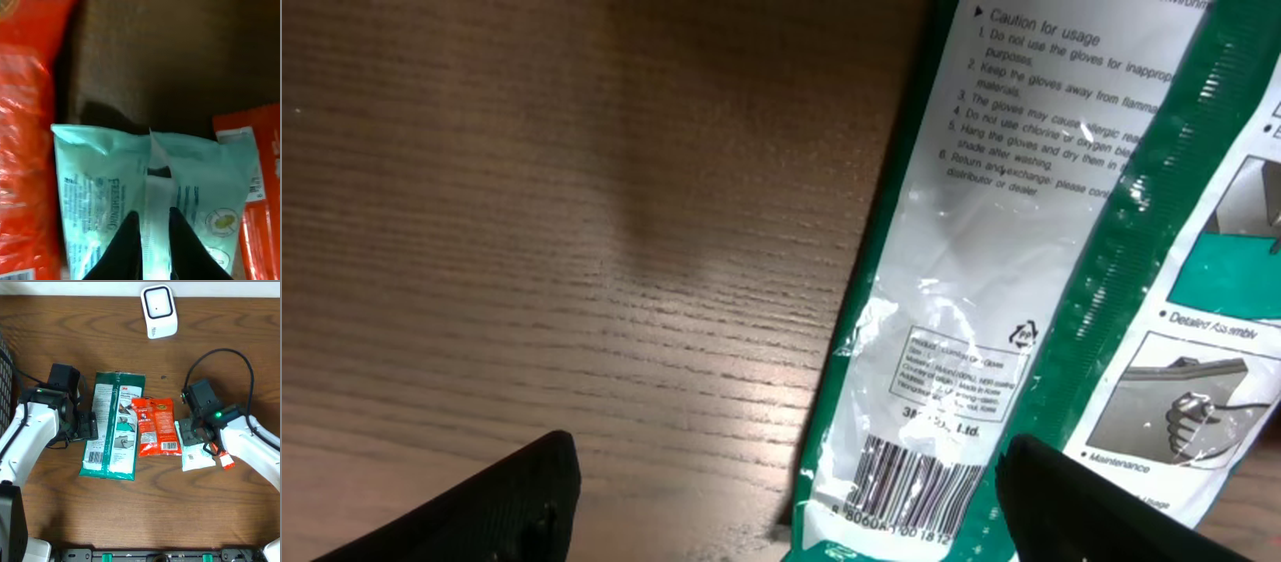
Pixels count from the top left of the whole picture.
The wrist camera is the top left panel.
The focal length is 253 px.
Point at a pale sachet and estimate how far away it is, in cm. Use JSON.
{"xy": [95, 194], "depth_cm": 9.7}
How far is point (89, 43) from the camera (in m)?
0.11
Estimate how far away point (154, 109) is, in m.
0.12
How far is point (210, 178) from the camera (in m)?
0.10
